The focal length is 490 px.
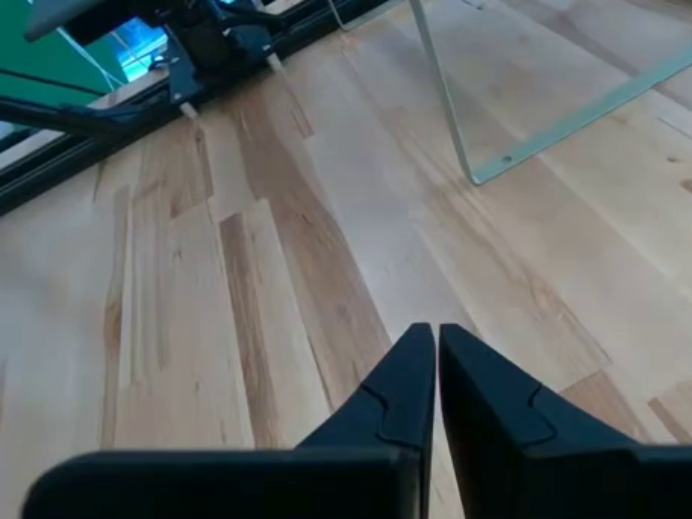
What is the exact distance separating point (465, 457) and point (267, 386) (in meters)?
0.21

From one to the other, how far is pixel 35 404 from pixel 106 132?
0.31m

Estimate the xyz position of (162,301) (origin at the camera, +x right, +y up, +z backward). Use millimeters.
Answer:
(-131, -31, -368)

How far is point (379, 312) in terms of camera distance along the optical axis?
0.921 ft

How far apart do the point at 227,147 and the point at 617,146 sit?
1.099 feet

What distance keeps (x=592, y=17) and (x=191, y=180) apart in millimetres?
366

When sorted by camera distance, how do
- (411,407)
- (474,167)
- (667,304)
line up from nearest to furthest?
(411,407) → (667,304) → (474,167)

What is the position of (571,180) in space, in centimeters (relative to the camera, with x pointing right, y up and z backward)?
(13.4, 4.7, -28.0)

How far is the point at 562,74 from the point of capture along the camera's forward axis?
0.34m

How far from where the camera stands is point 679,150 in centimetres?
26.1

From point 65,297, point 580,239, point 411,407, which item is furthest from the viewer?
point 65,297

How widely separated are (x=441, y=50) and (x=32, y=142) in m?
0.53

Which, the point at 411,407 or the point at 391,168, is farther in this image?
the point at 391,168

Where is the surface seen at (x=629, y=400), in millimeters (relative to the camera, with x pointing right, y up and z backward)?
(120, -60, -197)

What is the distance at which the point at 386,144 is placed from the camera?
37.6 cm

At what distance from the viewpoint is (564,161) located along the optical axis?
0.29 meters

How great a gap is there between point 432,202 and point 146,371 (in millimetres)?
215

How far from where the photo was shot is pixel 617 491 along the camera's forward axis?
0.04m

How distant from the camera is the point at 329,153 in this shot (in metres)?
0.40

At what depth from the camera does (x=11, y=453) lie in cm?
33.5

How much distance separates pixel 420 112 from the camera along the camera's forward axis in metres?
0.38

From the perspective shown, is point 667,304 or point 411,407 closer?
point 411,407

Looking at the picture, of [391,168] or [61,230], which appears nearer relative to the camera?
[391,168]
